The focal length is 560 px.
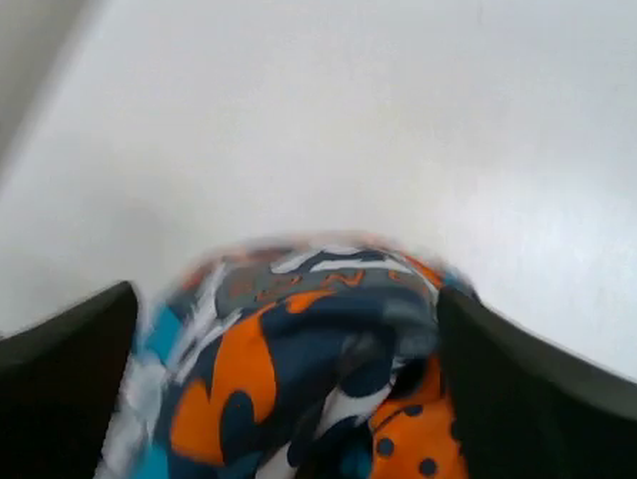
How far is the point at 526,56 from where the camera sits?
1.588 ft

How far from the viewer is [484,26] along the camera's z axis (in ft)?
1.648

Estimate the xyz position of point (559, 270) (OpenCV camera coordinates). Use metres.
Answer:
(0.189, 0.025, 0.441)

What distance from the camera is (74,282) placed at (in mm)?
603

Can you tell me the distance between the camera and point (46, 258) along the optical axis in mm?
624

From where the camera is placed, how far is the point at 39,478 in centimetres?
9.5

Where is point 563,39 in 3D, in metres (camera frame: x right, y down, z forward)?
(0.210, -0.171, 0.476)

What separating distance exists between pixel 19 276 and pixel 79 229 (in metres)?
0.096

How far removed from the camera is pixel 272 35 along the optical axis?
58.0 cm

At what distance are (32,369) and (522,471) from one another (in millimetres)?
82

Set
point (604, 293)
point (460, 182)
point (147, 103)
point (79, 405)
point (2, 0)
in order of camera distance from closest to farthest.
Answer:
point (79, 405) → point (604, 293) → point (460, 182) → point (147, 103) → point (2, 0)

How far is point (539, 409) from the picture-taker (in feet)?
0.277

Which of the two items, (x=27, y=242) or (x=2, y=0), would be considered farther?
(x=2, y=0)

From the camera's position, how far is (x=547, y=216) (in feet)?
1.482

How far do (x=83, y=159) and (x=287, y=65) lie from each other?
0.263 meters

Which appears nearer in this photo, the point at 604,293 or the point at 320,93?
the point at 604,293

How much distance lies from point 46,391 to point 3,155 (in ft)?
2.626

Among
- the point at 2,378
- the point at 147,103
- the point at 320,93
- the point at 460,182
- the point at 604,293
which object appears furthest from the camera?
the point at 147,103

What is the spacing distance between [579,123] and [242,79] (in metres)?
0.327

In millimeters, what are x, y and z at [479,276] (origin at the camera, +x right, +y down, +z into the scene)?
(131, 30, 461)

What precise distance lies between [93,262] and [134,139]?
0.142 m

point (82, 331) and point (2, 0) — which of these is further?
point (2, 0)

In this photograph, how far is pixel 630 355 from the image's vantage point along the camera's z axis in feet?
1.356
